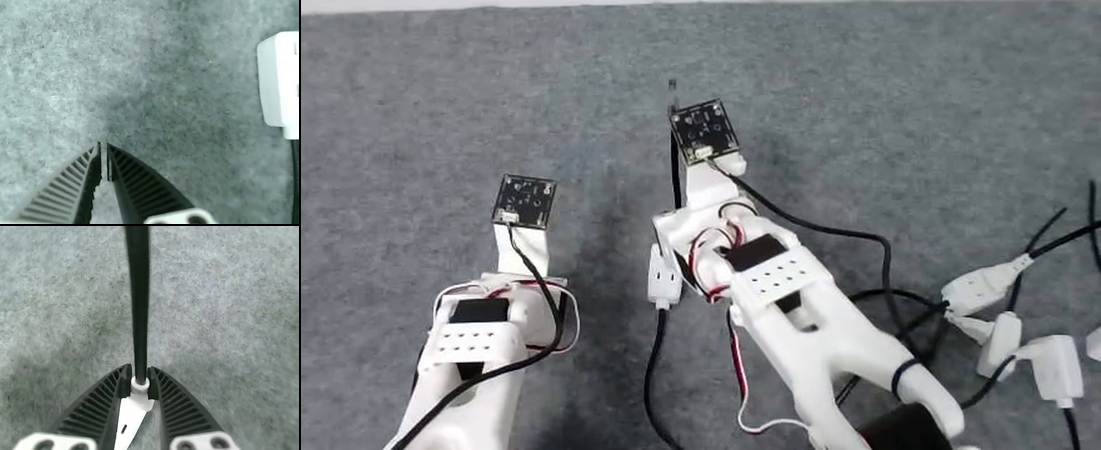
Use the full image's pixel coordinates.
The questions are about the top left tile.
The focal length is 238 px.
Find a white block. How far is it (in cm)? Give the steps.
Pixel: (278, 81)
Endpoints: (277, 33), (277, 126)
Size in pixels = 126 − 33 = 93 px
Physical size ≈ 4.9 cm
Distance = focal length × physical size ÷ size in pixels = 238 × 4.9 ÷ 93 = 12.5 cm
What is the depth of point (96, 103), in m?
0.144
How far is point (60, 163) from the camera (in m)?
0.144
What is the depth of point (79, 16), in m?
0.147
